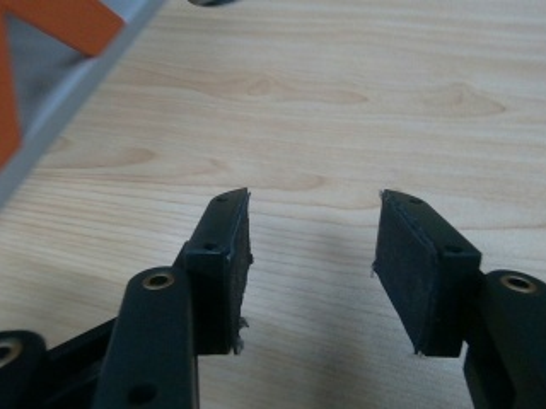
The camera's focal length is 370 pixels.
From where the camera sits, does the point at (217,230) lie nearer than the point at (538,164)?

Yes.

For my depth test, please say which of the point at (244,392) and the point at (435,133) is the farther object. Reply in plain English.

The more distant is the point at (435,133).

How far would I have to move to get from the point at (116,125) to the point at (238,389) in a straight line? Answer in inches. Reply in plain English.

Roughly 5.8 in.

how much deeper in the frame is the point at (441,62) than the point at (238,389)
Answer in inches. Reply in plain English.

Looks like 3.4 in.

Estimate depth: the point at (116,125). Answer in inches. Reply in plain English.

The camera is 7.8 in from the point at (116,125).

